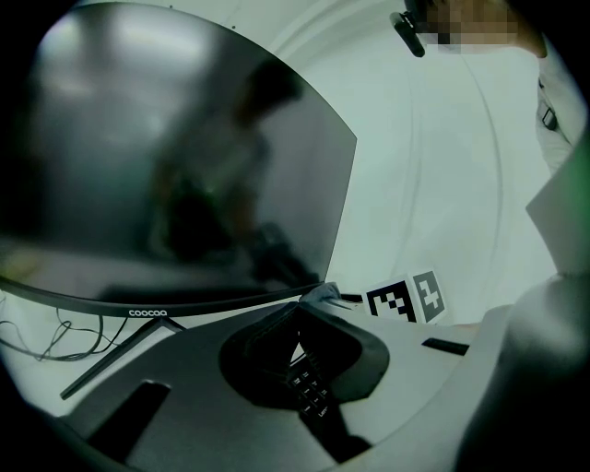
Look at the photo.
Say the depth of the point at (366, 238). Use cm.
48.7 cm

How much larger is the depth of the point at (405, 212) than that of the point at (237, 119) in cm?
27.7 cm

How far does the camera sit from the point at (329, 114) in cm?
19.6 cm

